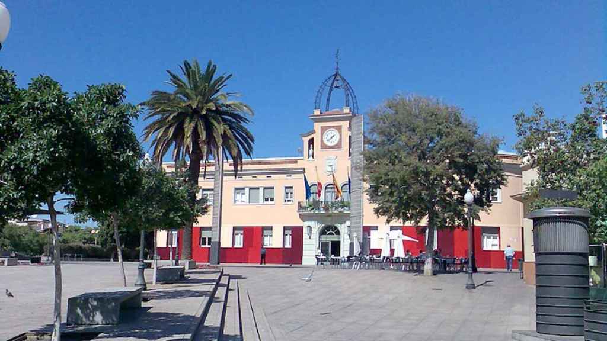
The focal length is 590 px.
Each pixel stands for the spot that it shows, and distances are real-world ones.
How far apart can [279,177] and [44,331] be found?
4320cm

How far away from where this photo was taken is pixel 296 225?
52719 millimetres

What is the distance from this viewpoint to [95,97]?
9.41 meters

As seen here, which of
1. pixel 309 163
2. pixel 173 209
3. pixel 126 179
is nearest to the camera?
pixel 126 179

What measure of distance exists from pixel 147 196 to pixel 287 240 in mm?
33626

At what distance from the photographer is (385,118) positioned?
1323 inches

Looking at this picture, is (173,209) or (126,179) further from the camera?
(173,209)

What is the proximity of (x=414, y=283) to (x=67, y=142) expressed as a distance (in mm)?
20957

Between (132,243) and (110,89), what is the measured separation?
168 ft

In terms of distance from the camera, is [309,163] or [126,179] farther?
[309,163]

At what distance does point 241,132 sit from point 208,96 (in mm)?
3086

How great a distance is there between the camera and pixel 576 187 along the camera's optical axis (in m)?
17.6

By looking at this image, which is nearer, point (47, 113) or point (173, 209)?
point (47, 113)

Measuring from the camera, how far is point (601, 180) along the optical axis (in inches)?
579

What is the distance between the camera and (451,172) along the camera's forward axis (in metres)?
31.3

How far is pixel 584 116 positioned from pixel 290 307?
1162cm

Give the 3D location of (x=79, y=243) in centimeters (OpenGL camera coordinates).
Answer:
(-2457, -795, -6512)

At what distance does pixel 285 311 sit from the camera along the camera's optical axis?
1667cm

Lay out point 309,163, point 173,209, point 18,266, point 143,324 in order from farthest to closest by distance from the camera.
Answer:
point 309,163, point 18,266, point 173,209, point 143,324

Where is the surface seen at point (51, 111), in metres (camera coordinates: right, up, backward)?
(-3.35, 0.78, -7.90)

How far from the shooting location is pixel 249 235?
54.0 meters

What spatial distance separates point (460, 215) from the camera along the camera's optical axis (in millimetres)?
32375

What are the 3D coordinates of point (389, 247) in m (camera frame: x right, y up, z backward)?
(6.44, -5.74, -44.44)
